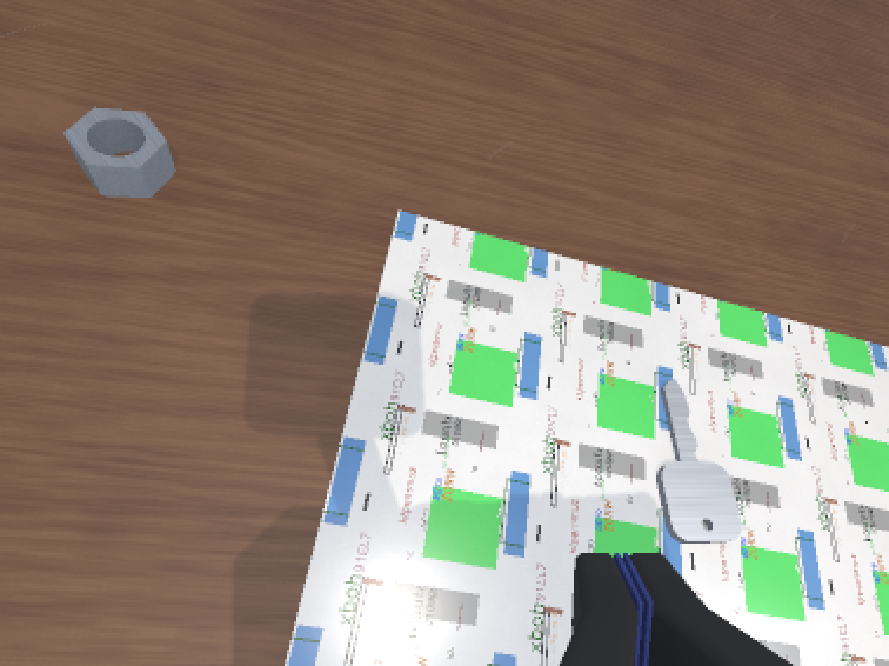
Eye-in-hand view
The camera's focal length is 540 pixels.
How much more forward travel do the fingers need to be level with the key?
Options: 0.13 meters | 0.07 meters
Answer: 0.07 meters
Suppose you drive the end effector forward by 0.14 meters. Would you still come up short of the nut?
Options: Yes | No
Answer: No
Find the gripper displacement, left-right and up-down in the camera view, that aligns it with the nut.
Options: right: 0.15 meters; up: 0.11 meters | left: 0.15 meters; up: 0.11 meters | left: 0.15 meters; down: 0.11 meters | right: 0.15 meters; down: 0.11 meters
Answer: left: 0.15 meters; up: 0.11 meters
